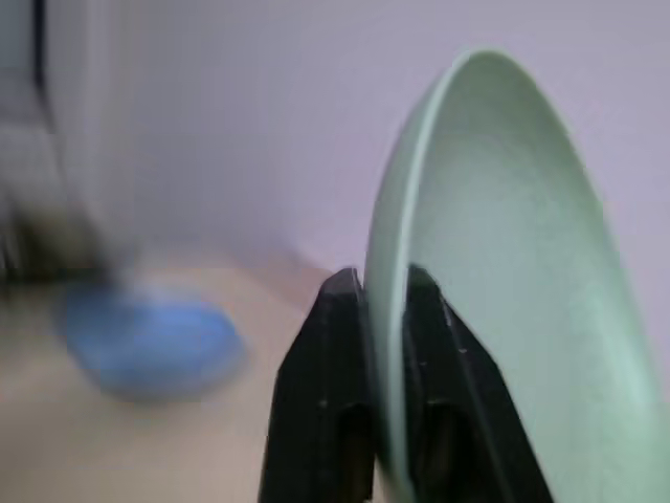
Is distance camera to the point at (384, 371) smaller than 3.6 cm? No
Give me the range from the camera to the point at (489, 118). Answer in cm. It's roughly 14.2 cm from the lens.
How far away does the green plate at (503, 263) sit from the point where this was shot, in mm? The camera is 154 mm from the green plate at (503, 263).
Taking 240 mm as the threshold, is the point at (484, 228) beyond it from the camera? No
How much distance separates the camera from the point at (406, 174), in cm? About 7.2 cm.
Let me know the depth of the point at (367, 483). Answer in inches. Roughly 2.5 in from the viewpoint.
